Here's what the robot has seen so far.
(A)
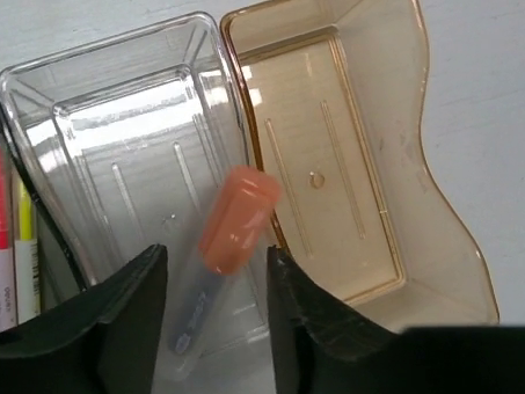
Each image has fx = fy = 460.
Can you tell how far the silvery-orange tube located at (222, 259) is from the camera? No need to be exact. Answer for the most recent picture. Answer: 18 centimeters.
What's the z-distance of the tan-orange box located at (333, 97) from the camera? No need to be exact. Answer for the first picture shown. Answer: 25 centimeters.
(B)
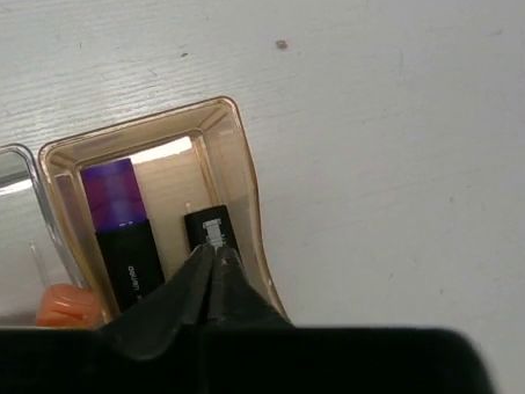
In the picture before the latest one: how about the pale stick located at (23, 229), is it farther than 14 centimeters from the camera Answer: Yes.
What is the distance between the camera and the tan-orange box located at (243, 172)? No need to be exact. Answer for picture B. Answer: 25 centimeters.
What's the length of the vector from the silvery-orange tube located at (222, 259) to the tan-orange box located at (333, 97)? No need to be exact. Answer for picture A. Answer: 11 centimeters.
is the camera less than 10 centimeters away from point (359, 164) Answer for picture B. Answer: No.
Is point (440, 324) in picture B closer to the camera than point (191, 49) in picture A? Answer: No.
